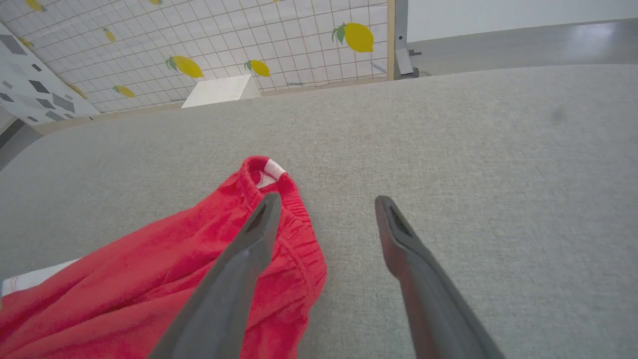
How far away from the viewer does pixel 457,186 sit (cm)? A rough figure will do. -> 19 cm
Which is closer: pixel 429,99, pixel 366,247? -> pixel 366,247
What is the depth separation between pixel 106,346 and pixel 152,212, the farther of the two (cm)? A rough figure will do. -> 10 cm
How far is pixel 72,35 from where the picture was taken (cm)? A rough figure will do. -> 79 cm
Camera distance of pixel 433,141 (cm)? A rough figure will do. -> 23 cm
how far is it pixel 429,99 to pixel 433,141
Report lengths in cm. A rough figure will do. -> 7 cm
